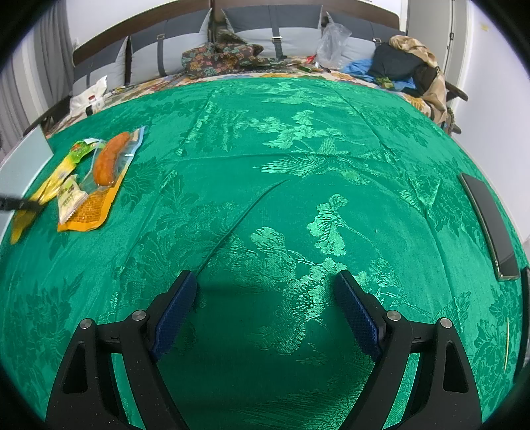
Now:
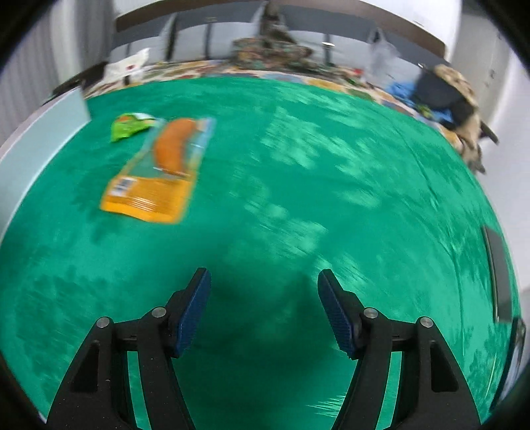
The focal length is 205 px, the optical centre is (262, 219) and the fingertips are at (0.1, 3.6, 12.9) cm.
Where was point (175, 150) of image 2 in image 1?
[108, 163]
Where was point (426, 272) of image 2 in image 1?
[386, 235]
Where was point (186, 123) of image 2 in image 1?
[122, 137]
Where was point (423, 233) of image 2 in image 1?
[376, 190]
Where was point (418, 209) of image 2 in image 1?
[367, 167]
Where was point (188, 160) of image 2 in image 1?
[117, 169]
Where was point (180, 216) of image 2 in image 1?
[105, 220]
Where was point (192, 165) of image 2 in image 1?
[120, 173]
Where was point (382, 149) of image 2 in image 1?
[321, 117]
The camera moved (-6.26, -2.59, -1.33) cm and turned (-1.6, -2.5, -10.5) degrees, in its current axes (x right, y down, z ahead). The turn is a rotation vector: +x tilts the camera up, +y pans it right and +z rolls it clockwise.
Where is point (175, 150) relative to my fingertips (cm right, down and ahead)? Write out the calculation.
Match in image 1: (108, 163)
Lens distortion: too large to triangulate
Depth ~ 20.3 cm
Right of the camera ~ -9.7 cm
Down from the camera ~ -7.7 cm
From the fingertips = (right, down, depth) - fingertips = (-9.7, -7.7, 20.3) - (0.1, 3.6, 12.9) = (-9.8, -11.3, 7.4) cm
Between the fingers? no
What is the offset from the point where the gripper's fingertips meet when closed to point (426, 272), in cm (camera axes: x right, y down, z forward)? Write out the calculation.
Match in image 1: (386, 235)
Lens distortion: too large to triangulate
Depth ~ 14.7 cm
Right of the camera ~ 16.0 cm
Down from the camera ~ 5.2 cm
From the fingertips = (right, down, depth) - fingertips = (16.0, 5.2, 14.7) - (0.1, 3.6, 12.9) = (15.9, 1.6, 1.8) cm
Between the fingers? no
